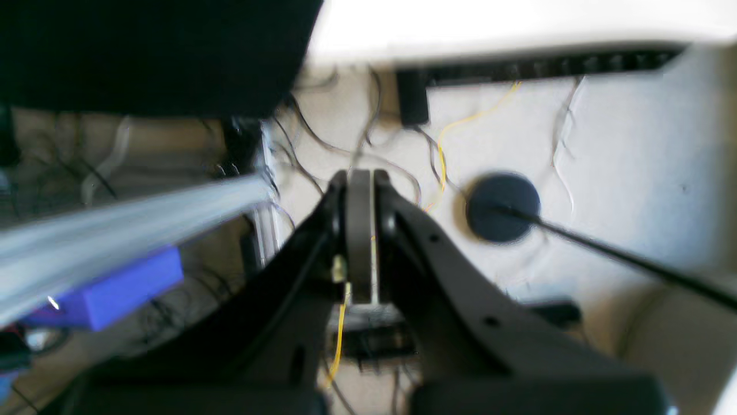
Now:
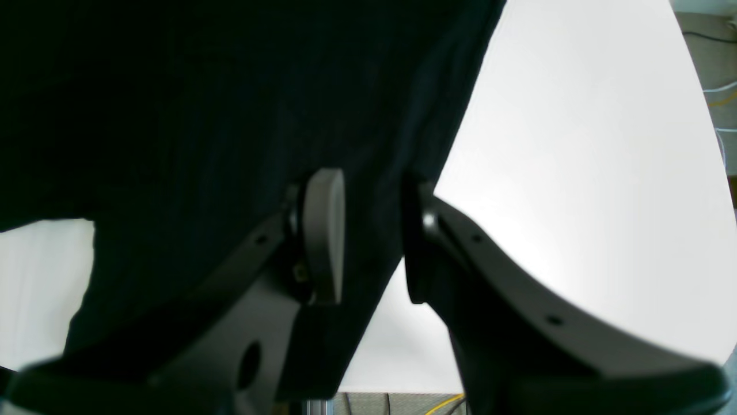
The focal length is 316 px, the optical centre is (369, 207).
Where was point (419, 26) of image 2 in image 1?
out of view
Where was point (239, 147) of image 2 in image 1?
out of view
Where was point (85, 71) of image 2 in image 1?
out of view
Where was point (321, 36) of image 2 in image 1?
out of view
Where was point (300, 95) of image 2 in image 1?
out of view
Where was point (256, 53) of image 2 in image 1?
out of view
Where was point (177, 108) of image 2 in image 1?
out of view
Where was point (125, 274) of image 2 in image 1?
out of view
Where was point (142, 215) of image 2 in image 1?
out of view
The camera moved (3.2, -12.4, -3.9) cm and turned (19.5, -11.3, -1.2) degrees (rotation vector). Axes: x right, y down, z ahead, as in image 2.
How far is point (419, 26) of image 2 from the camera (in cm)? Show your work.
Match in image 1: out of view, so can't triangulate
Depth by eye ≈ 24.9 cm
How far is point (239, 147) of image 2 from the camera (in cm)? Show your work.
Match in image 1: out of view, so can't triangulate
Depth by eye ≈ 24.7 cm
